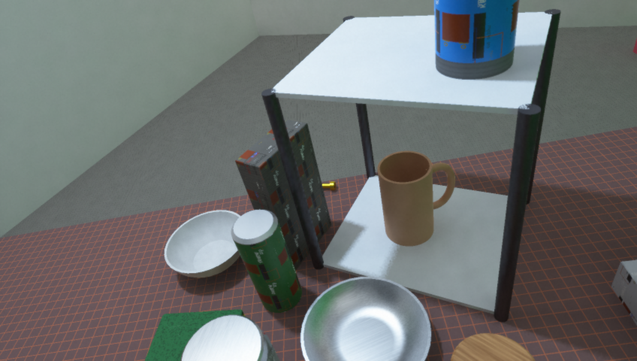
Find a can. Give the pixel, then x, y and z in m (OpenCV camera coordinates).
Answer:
(267, 260), at (-0.056, 0.088, 0.458)

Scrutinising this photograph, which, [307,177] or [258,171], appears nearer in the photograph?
[258,171]

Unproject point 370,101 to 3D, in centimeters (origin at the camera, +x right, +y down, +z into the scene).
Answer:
(4.5, -6.8, 36.1)

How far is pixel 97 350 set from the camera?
53.0 centimetres

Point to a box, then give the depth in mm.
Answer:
(276, 189), 492 mm

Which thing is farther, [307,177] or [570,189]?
[570,189]

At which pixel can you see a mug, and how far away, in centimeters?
(410, 197), 50.3 centimeters

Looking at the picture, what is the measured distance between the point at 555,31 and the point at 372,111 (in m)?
2.256

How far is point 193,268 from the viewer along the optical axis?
1.974 ft

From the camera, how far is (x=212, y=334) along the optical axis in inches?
13.23

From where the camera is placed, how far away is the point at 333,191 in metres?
0.684

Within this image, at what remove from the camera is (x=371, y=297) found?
1.636 feet

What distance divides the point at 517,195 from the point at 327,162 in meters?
1.994

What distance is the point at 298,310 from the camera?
1.700ft

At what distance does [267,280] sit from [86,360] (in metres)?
0.260

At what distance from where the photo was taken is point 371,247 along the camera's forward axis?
22.41 inches

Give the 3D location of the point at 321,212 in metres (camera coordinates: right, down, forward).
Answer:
(0.005, 0.045, 0.591)

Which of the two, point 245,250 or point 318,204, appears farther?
point 318,204

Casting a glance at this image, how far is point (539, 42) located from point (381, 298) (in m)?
0.315

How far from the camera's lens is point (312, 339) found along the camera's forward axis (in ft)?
1.523

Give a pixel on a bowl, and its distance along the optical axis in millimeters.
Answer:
[203, 244], 636 millimeters
